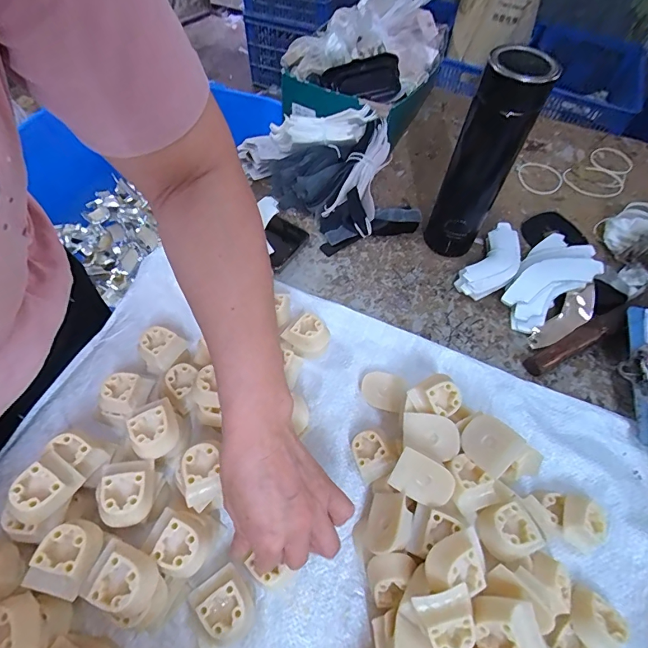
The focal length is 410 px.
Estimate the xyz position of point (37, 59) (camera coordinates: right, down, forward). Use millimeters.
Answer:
(-139, -128, 197)

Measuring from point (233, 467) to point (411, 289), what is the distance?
0.318 meters

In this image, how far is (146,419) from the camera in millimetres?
338

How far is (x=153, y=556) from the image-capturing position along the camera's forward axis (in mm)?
295

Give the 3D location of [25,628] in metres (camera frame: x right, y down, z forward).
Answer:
(-0.192, 0.196, 0.262)

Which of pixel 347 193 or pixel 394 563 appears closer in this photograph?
pixel 394 563

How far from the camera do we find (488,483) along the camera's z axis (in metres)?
0.326

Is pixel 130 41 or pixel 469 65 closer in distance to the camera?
pixel 130 41

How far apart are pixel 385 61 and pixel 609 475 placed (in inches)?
21.78

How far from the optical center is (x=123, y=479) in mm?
314

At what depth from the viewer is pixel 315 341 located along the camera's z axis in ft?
1.390

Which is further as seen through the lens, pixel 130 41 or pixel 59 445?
pixel 59 445

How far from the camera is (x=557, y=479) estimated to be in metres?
0.386

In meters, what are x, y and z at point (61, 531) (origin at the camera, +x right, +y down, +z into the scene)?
(-0.185, 0.146, 0.287)

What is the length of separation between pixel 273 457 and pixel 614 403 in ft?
1.230

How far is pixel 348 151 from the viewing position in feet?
1.818

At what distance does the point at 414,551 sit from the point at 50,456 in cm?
29.5

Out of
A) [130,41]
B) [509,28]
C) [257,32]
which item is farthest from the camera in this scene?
[257,32]

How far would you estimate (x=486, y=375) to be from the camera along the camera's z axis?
1.415 feet

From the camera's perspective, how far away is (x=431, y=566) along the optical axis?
0.291 metres

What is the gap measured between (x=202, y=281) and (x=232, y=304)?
28 mm

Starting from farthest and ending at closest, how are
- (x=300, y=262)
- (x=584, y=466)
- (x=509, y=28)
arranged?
(x=509, y=28)
(x=300, y=262)
(x=584, y=466)

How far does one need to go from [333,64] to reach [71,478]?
586mm
